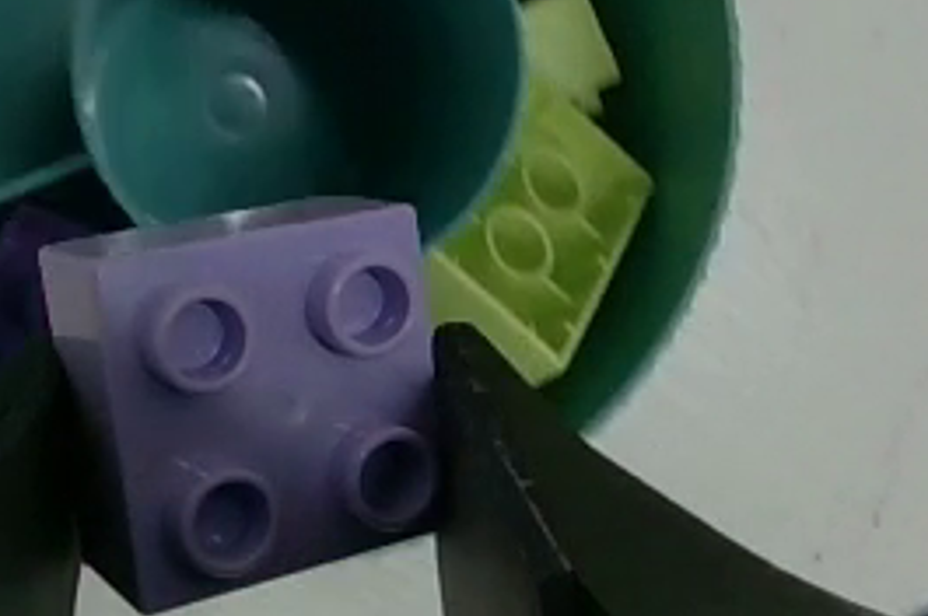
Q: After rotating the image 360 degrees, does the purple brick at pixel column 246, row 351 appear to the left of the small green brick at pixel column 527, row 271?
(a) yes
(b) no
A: (a) yes
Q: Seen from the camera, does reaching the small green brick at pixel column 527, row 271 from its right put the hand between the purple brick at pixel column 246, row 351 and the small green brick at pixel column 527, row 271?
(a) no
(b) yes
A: (a) no
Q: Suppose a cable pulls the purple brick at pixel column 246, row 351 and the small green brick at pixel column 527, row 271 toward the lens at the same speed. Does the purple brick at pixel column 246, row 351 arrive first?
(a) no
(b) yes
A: (b) yes
